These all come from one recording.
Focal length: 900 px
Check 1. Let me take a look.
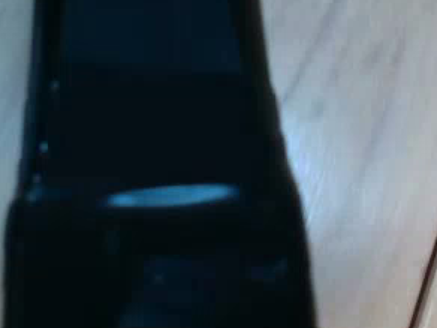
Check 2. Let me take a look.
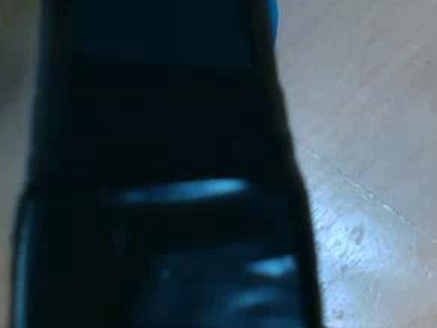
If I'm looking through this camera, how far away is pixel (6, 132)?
244 millimeters
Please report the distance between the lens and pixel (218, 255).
76 millimeters
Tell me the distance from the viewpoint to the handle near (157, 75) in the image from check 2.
80 millimeters
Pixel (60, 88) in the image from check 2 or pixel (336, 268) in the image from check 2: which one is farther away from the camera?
pixel (336, 268) in the image from check 2
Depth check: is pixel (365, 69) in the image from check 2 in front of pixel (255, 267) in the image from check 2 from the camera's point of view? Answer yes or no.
no
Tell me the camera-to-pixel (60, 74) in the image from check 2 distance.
79 millimeters
